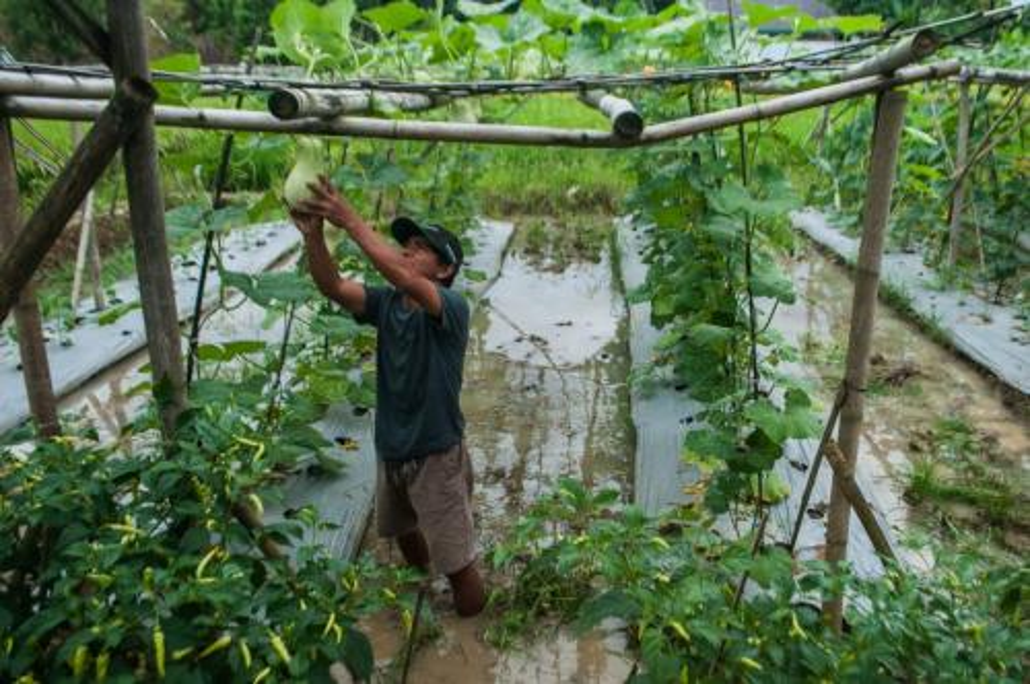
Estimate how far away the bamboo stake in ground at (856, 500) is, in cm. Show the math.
Edges: (826, 444), (893, 563)
Actual size ~ 32.7 cm
Size in the image = sqrt((893 - 826)**2 + (563 - 444)**2) = 137 px
Focal length ~ 860 px
Depth = focal length * actual size / size in the image = 860 * 32.7 / 137 = 205.3 cm
